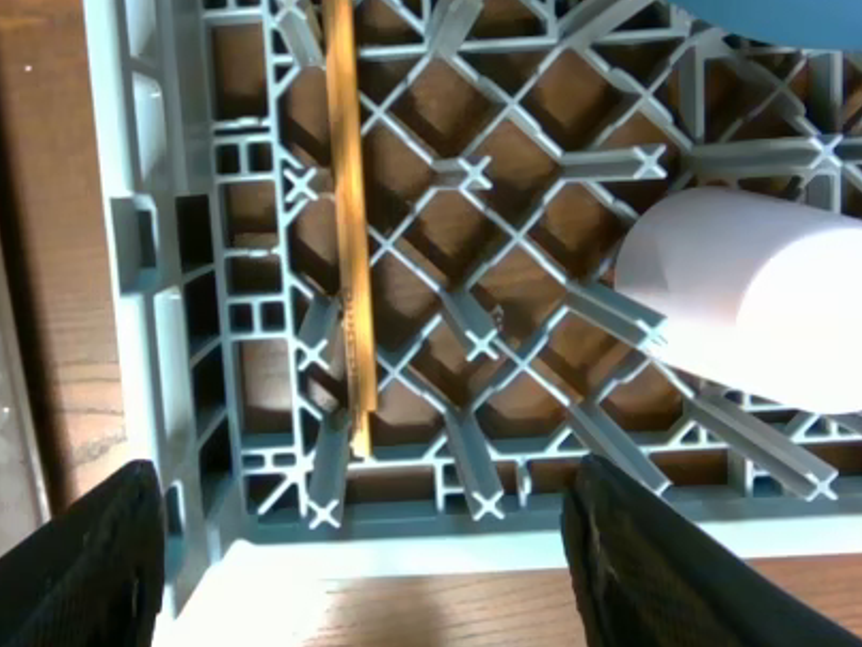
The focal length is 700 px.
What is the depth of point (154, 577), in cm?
9.6
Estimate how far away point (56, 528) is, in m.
0.072
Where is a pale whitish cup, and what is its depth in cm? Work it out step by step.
Location: (794, 291)
Edge pixels: (751, 392), (804, 207)
Size in the image = sqrt((804 - 751)^2 + (392 - 207)^2) = 192 px
Real size ≈ 5.9 cm
Depth = focal length * real size / size in the image = 700 * 5.9 / 192 = 21.5 cm
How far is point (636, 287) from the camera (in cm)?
25.4
